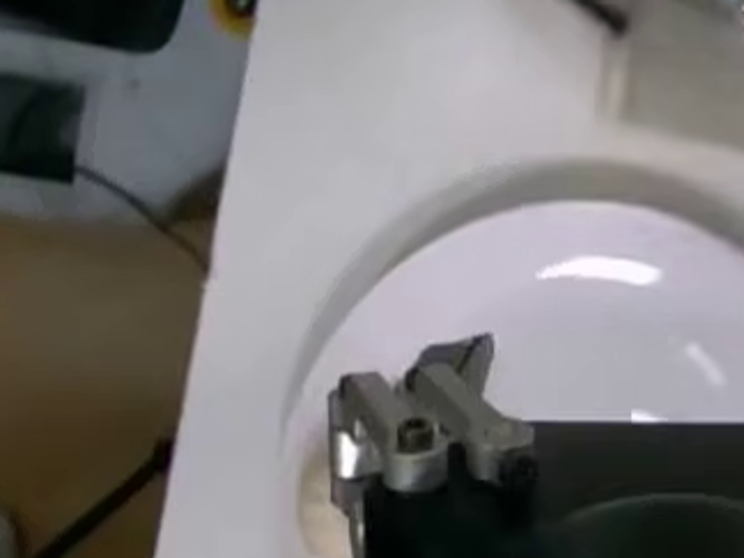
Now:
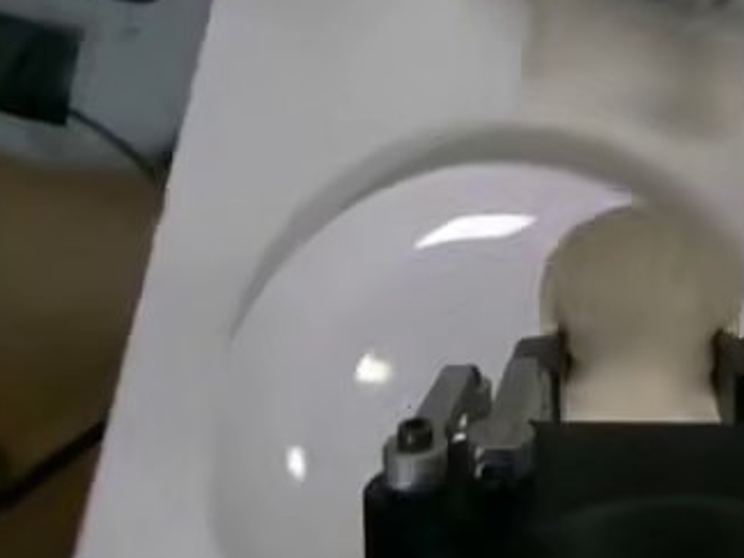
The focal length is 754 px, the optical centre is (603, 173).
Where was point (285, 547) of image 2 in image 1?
out of view
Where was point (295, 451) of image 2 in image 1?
hidden
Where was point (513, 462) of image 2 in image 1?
on the gripper
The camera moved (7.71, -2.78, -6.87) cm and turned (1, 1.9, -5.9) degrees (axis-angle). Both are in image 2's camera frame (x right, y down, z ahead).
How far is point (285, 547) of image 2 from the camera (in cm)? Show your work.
Same point in image 1: out of view, so can't triangulate
Depth: about 45.0 cm
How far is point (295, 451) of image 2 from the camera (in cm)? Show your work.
Same point in image 1: hidden, so can't triangulate
Depth: about 45.4 cm
